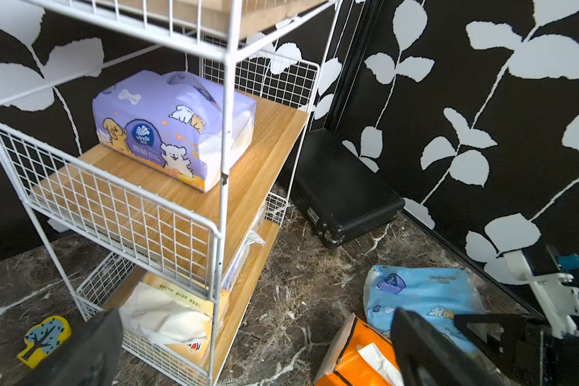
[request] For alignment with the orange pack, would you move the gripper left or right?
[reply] Right!
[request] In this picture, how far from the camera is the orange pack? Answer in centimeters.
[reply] Depth: 33 cm.
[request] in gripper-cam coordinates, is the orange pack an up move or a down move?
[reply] Should be down.
